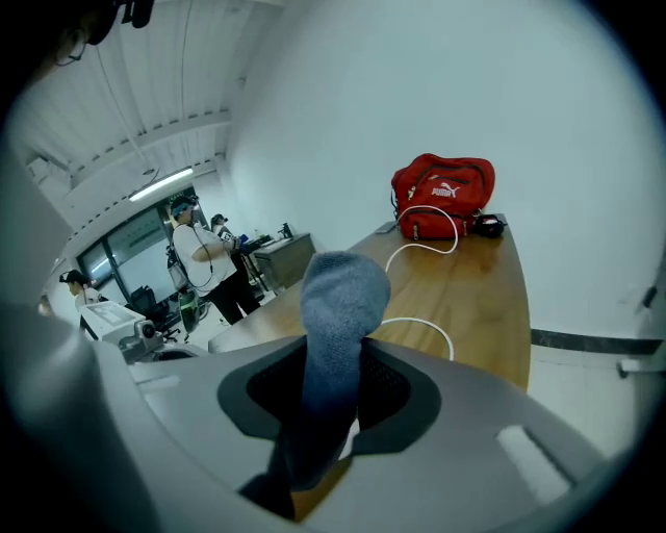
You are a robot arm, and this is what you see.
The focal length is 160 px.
Which has the larger distance to the camera, the point at (x=402, y=351) or the point at (x=298, y=177)? the point at (x=298, y=177)
Measure how far the point at (x=460, y=179) and the point at (x=402, y=351) are from each other. approximately 577 millimeters
Give me the range from the camera to the point at (x=441, y=336). approximately 190 millimeters
Find which of the point at (x=438, y=145) and the point at (x=460, y=179) lies farther from the camera. the point at (x=438, y=145)
I want to know how far the point at (x=450, y=251) is from the camera. approximately 374 millimeters
If you stretched a string from the point at (x=450, y=251) straight to the point at (x=298, y=177), how long would it be? approximately 1330 millimeters
Could you estimate how far the point at (x=377, y=222) is from the camera? approximately 952 millimeters
